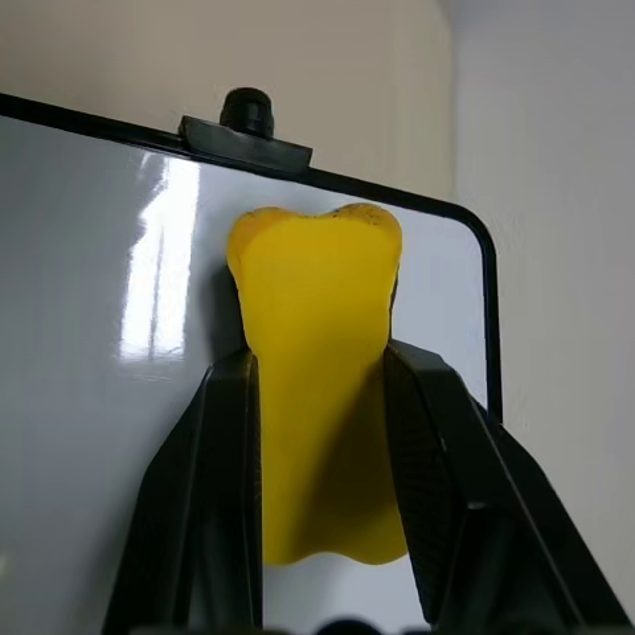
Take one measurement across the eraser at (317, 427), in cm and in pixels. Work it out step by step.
Real size ≈ 6.2 cm
Opposite edges: (313, 214), (320, 553)
Size in pixels = √((320 - 313)² + (553 - 214)²) = 339 px
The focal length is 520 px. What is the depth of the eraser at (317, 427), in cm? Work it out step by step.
Depth = focal length × real size / size in pixels = 520 × 6.2 / 339 = 9.5 cm
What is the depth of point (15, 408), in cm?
9.3
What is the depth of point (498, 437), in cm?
7.0
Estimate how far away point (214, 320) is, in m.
0.11
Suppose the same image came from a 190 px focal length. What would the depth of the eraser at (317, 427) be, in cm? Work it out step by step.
Depth = focal length × real size / size in pixels = 190 × 6.2 / 339 = 3.5 cm
